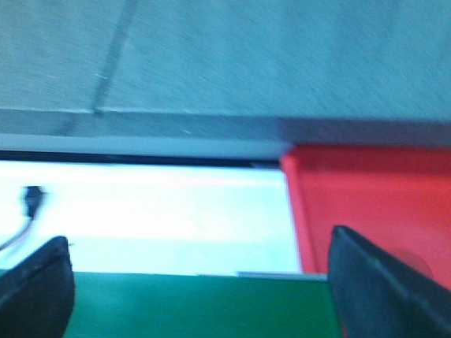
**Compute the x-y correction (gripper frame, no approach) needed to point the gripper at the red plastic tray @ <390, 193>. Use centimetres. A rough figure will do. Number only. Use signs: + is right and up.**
+22, -13

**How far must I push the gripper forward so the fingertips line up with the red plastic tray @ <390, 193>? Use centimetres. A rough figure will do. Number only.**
31

